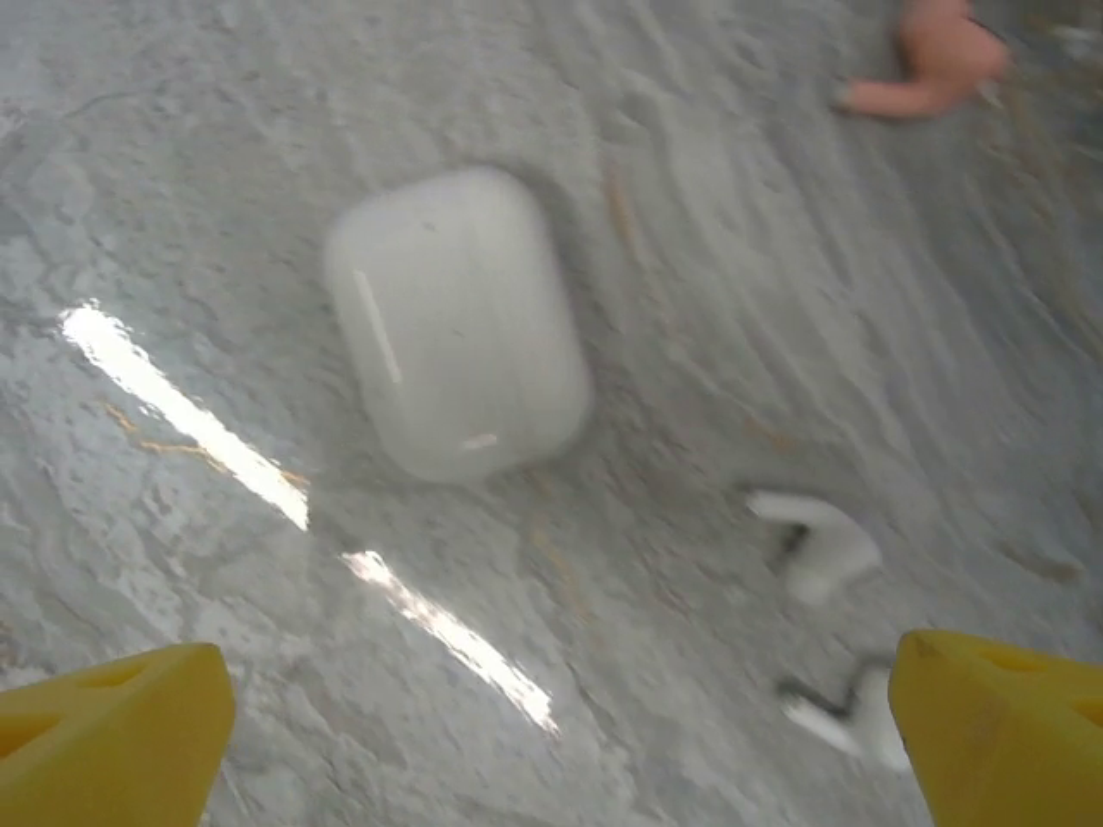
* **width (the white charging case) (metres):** 0.043
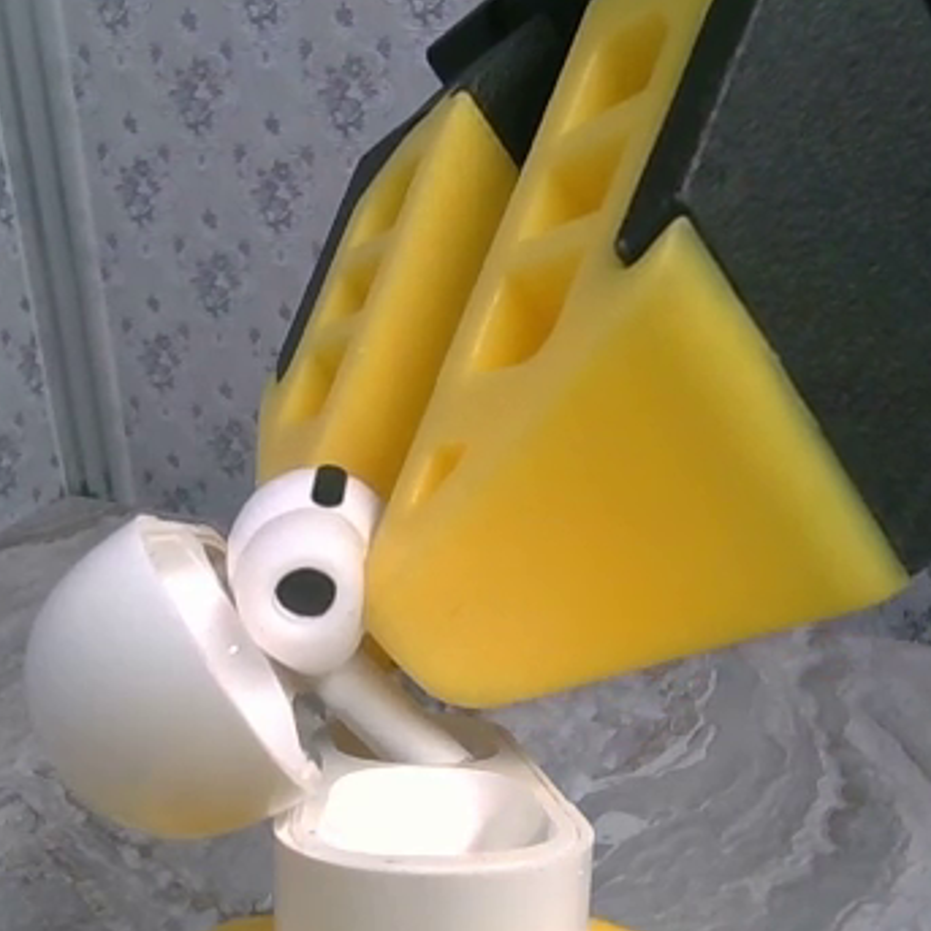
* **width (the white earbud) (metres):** 0.012
